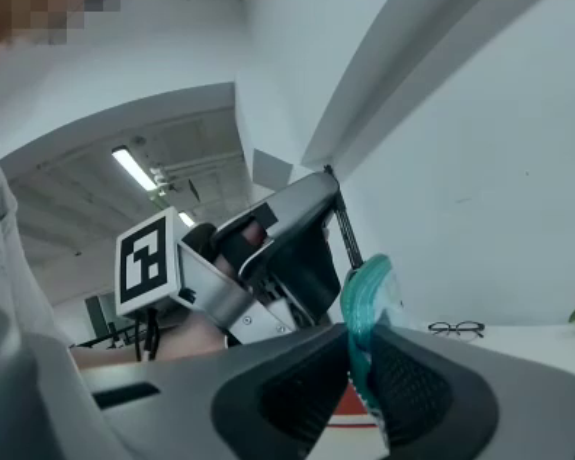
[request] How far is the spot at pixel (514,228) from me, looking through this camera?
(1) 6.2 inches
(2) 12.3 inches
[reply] 2
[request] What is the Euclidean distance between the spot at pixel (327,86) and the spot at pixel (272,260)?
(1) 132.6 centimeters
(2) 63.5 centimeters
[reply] 2
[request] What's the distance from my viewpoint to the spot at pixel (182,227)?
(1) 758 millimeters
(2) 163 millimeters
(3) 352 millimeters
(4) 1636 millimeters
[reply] 2
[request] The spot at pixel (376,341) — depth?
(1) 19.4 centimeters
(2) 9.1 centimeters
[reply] 2
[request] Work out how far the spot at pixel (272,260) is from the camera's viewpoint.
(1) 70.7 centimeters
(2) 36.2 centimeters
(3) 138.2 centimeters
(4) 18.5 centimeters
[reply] 4
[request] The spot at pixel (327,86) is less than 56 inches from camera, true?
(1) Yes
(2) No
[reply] 1
